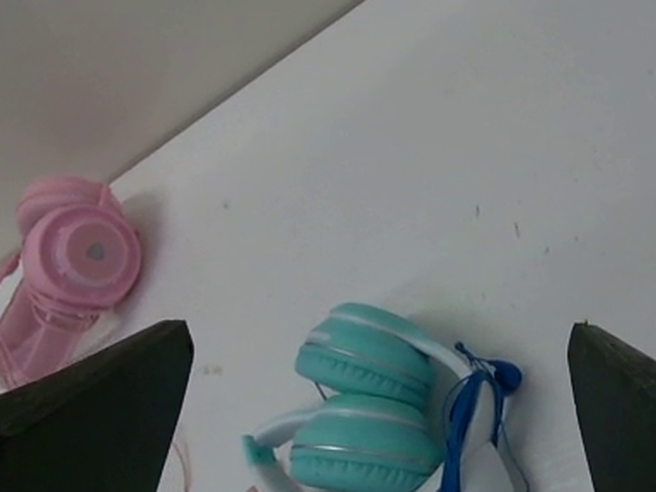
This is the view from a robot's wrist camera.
Along the viewing direction, how far away is the spot at 293,332 (centimeters)? A rough figure will do. Number only. 53
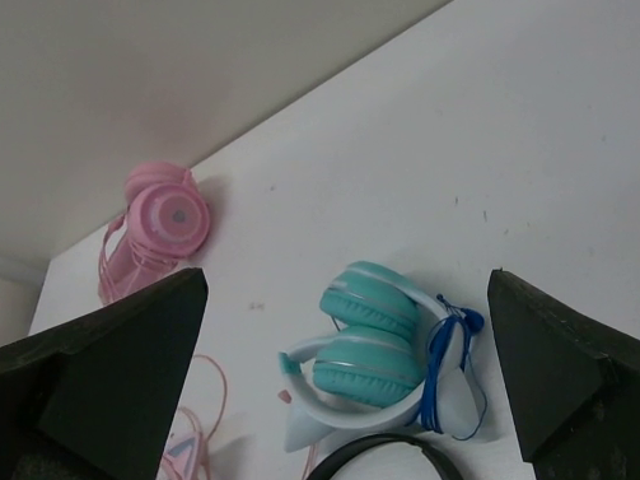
Along the viewing direction, how far away is the spot at 559,466 (centimeters)? A rough figure will do. Number only. 10
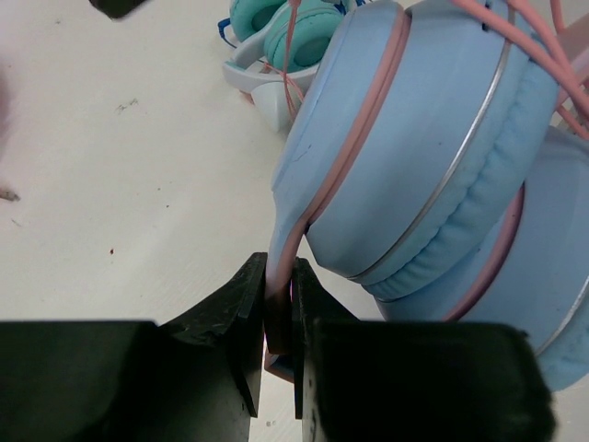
Along the viewing direction, how far away is the spot at 425,297 (centimeters)? A rough figure will do. Number only. 10
